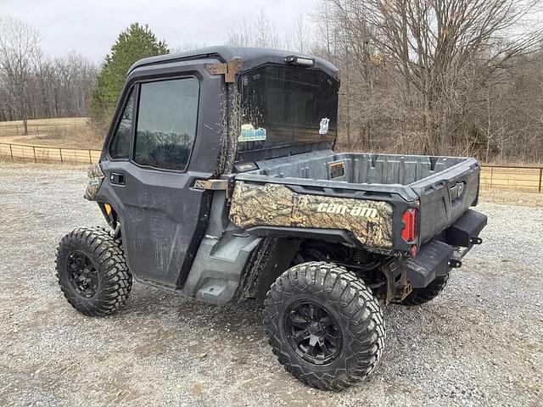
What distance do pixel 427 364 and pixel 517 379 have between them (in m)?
0.59

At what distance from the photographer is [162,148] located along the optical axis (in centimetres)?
364

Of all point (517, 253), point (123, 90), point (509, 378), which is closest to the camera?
point (509, 378)

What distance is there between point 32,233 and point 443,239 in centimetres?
678

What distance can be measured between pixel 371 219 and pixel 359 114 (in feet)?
62.5

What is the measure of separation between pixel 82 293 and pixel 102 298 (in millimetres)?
301

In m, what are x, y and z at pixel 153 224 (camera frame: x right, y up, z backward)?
(-0.95, -0.17, -3.68)

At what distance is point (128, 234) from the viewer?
3.87 metres

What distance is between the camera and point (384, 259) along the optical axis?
318 cm

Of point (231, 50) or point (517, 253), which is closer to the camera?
point (231, 50)

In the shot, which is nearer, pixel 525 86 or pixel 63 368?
pixel 63 368

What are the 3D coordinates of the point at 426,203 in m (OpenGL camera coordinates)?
(0.91, 0.00, -2.72)

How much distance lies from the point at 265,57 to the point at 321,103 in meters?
0.93

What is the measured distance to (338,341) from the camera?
292 cm

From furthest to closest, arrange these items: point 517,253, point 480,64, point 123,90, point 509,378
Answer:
point 480,64 → point 517,253 → point 123,90 → point 509,378

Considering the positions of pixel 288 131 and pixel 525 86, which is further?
pixel 525 86

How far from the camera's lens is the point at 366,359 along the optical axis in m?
2.82

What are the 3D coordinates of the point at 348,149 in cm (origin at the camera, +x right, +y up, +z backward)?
(361, 253, -2159)

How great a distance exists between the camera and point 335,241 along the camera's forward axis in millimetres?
2865

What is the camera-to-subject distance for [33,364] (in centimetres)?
351

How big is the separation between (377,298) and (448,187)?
1.02 m

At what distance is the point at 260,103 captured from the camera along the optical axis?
345 centimetres

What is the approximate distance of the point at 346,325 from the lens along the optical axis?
2.83 metres
